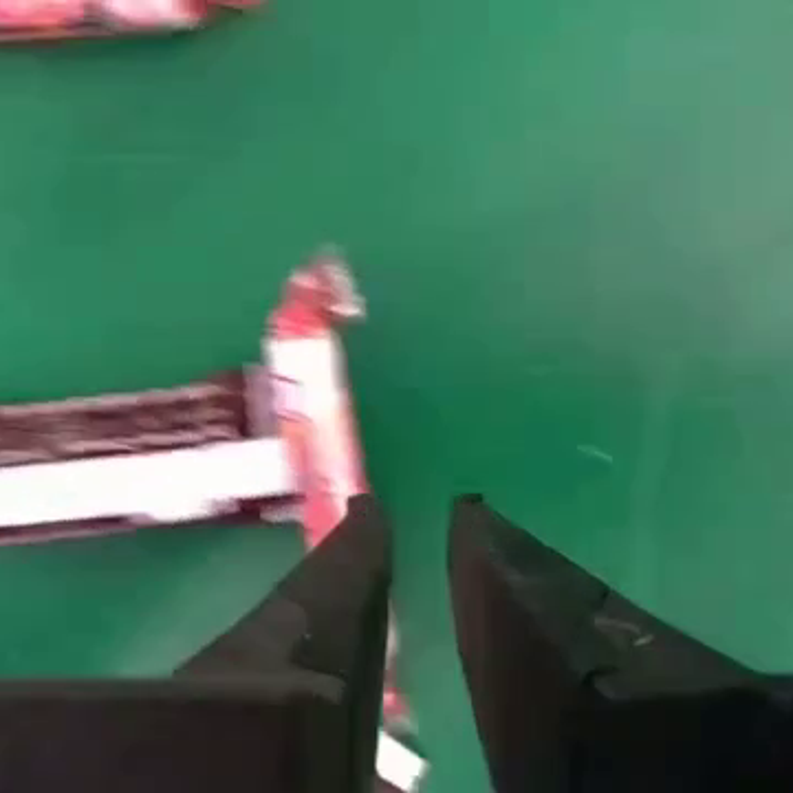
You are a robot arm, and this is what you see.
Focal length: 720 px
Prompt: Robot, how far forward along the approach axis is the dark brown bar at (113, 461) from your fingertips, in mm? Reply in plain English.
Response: 28mm ahead.

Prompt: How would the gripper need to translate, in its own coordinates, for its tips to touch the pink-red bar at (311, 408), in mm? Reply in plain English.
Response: Move 18mm to the left, 9mm up and 29mm forward.

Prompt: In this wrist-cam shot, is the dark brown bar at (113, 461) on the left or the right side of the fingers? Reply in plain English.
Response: Easy: left.

